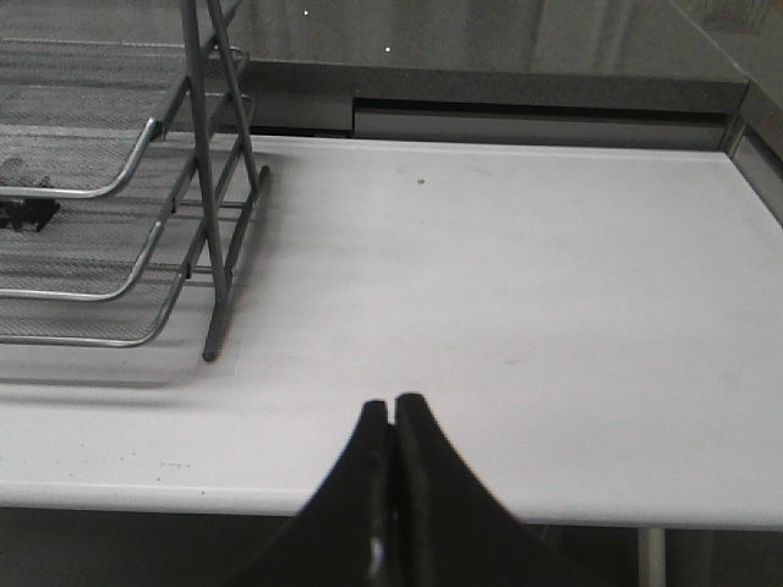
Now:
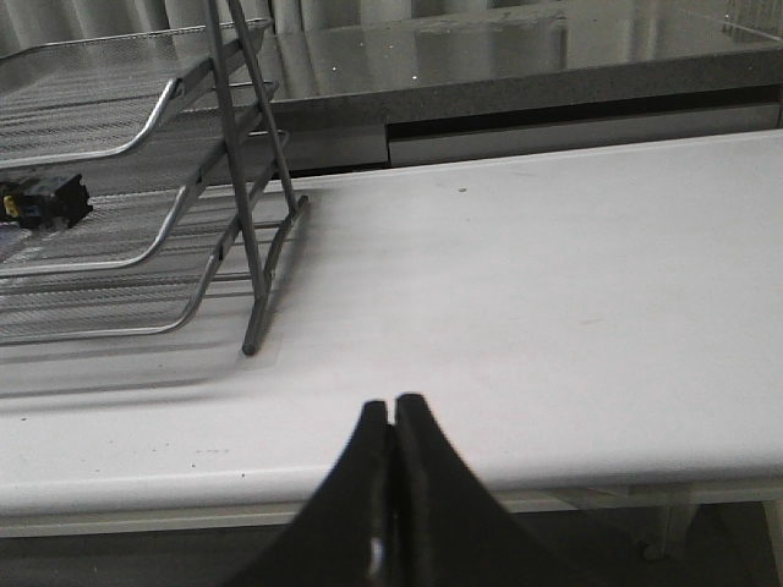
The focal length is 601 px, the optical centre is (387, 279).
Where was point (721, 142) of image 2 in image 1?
[664, 159]
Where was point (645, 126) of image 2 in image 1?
[600, 132]
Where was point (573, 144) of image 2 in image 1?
[531, 140]
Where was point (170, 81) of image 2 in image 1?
[150, 119]
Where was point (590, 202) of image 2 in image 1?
[536, 216]
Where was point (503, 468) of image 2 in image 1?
hidden
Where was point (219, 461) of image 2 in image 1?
[182, 476]
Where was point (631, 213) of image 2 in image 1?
[570, 236]
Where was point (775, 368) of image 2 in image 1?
[656, 428]
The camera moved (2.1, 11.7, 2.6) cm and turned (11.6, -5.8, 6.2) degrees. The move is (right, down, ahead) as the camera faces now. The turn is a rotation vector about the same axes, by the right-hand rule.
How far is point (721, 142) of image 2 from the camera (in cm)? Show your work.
Match in image 1: (664, 159)
Lens distortion: small
Without the rotation = (664, 159) rotated by (-11.6, 5.8, -6.2) degrees = (725, 246)
Parallax in y = 246 - 142 = 104 px
Pixels from centre = 246 - 279 = -33 px
Depth = (focal length * move down - pixels from centre * move ahead) / parallax = (601 * 11.7 - (-33) * 2.6) / 104 = (7031.7 - (-85.8)) / 104 = 7117.5 / 104 = 68.4 cm
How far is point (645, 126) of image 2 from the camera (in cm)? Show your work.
Match in image 1: (600, 132)
Lens distortion: small
Without the rotation = (600, 132) rotated by (-11.6, 5.8, -6.2) degrees = (652, 228)
Parallax in y = 228 - 126 = 102 px
Pixels from centre = 228 - 279 = -51 px
Depth = (focal length * move down - pixels from centre * move ahead) / parallax = (601 * 11.7 - (-51) * 2.6) / 102 = (7031.7 - (-132.6)) / 102 = 7164.3 / 102 = 70.2 cm
